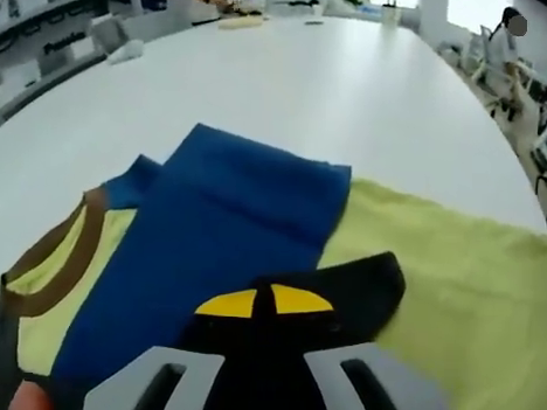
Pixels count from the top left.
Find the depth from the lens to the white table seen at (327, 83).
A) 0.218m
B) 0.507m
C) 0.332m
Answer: C)
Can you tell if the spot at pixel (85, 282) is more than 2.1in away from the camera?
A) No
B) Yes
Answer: B)
